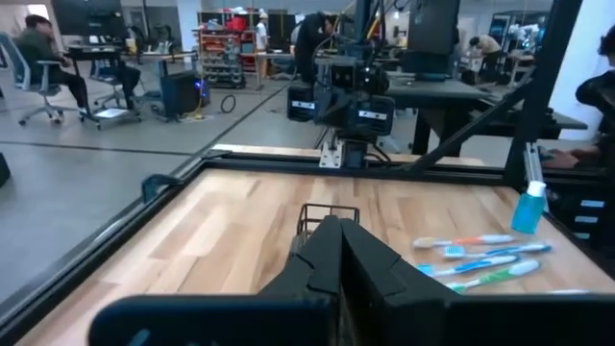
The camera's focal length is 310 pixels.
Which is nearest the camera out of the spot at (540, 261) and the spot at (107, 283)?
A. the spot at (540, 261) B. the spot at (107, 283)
B.
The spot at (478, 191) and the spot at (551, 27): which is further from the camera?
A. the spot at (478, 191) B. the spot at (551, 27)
A.
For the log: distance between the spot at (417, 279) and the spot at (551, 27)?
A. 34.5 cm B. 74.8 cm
B.
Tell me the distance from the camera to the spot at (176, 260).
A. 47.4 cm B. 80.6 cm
A.
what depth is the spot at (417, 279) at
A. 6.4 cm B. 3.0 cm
A.
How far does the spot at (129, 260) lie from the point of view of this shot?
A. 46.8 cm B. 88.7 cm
A.
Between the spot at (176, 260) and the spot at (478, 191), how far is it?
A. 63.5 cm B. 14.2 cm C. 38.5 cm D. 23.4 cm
A.
